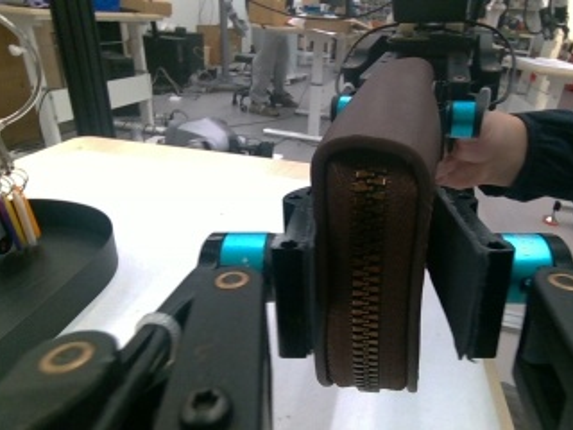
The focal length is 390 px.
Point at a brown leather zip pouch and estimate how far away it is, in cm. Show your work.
Position in the image: (376, 154)
Endpoints: (316, 223), (428, 223)
Size in the image = 428 - 316 = 112 px
Physical size: about 2.4 cm
Depth = focal length * physical size / size in the image = 390 * 2.4 / 112 = 8.4 cm
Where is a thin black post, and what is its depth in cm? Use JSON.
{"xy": [77, 33], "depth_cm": 108.9}
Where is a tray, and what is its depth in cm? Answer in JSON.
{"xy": [29, 287], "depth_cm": 28.5}
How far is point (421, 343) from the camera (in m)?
0.275
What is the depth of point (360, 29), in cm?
239.0
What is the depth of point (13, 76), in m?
2.017
